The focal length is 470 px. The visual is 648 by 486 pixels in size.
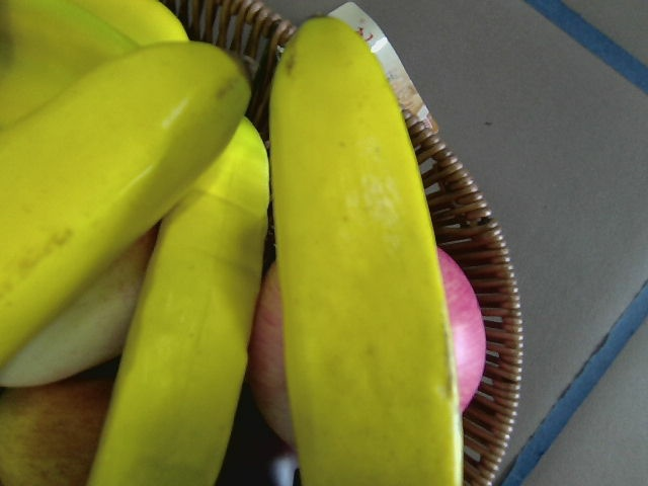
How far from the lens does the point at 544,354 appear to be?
219mm

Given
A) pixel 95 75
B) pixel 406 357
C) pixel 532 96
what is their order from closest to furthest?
1. pixel 406 357
2. pixel 95 75
3. pixel 532 96

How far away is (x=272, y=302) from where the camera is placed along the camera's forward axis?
0.470ft

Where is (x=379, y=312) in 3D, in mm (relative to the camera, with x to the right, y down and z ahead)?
(11, 14, 93)

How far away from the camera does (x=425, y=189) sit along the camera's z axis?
18.7cm

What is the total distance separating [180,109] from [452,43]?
145mm

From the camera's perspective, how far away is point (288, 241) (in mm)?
103

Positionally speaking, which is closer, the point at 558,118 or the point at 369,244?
the point at 369,244

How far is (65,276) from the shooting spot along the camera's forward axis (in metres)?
0.11

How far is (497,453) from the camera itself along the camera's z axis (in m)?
0.17

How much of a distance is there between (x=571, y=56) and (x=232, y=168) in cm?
16.6

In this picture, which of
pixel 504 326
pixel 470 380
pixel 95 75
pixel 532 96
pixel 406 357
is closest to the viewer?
pixel 406 357

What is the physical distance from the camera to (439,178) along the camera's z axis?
17.7cm

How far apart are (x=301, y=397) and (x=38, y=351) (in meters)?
0.09

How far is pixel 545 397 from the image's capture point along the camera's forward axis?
0.719ft

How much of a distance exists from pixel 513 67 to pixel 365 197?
15.8 centimetres

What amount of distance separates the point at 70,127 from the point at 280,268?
0.06 meters

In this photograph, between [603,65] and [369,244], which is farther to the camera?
[603,65]

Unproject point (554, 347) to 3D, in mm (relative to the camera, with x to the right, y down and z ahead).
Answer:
(107, 50, 218)

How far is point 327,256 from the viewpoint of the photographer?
9.7cm

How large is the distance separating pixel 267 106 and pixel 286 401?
0.12 metres

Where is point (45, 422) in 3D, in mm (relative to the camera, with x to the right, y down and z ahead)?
(-98, 63, 163)

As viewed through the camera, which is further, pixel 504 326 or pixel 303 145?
pixel 504 326
